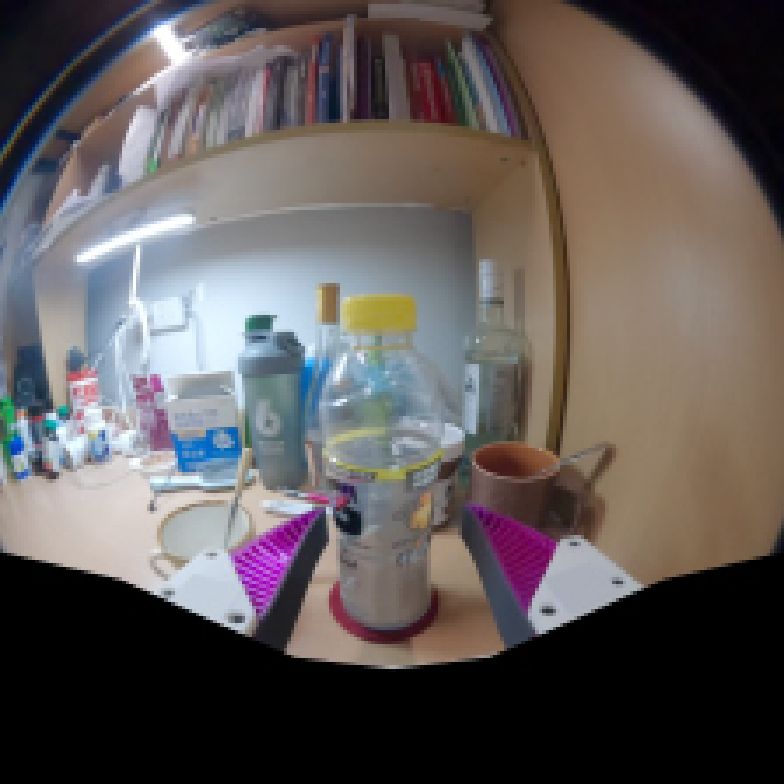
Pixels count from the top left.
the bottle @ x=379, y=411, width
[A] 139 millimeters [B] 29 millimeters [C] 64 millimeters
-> [C] 64 millimeters
